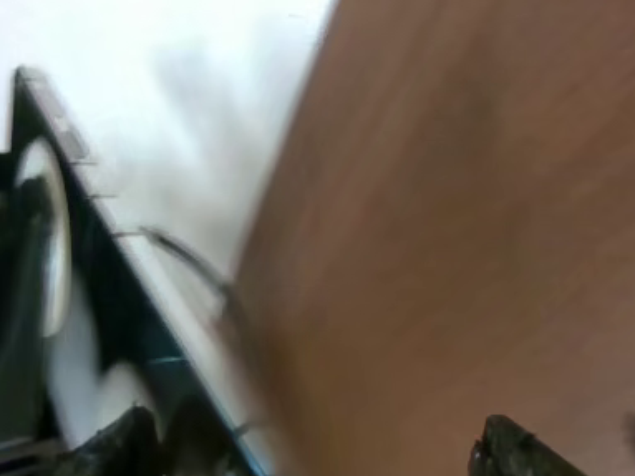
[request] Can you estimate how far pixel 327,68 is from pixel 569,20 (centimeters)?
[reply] 26.0
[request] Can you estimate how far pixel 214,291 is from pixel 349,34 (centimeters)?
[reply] 54.0
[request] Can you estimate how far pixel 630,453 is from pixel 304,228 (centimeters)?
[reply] 39.5
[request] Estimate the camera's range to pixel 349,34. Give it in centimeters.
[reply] 47.9
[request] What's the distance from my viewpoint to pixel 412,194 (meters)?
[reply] 0.447
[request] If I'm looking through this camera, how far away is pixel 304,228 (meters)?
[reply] 0.623
